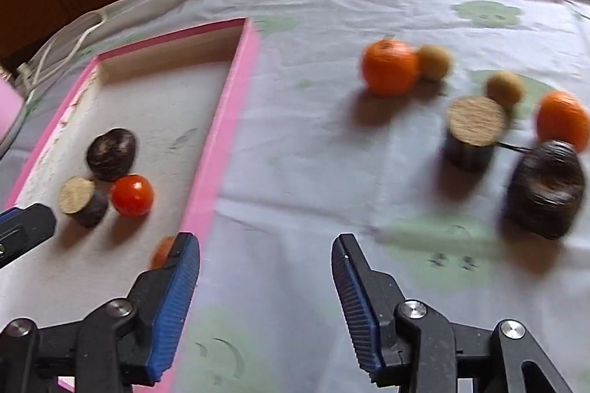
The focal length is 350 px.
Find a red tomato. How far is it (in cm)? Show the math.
Pixel: (132, 192)
Edges: (132, 174), (132, 216)
Span in pixels = 216 - 174 = 42 px
Actual span ≈ 2.6 cm
Distance from the camera = focal length * actual span / span in pixels = 350 * 2.6 / 42 = 21.7 cm
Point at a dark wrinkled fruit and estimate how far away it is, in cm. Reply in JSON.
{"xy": [111, 154], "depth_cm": 23.5}
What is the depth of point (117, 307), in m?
0.075
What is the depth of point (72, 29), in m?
0.545
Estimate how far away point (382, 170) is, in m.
0.189
